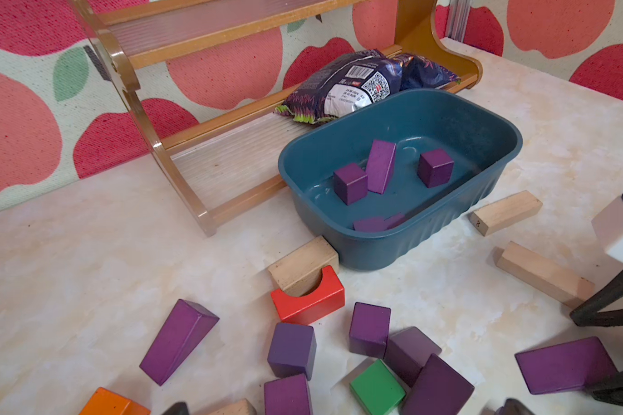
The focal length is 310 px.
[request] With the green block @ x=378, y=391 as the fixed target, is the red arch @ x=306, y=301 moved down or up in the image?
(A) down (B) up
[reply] (A) down
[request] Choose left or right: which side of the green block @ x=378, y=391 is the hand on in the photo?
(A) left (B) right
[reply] (A) left
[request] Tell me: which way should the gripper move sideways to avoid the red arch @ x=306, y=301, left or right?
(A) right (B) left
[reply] (A) right
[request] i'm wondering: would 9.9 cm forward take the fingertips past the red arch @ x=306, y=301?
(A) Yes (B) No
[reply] (B) No
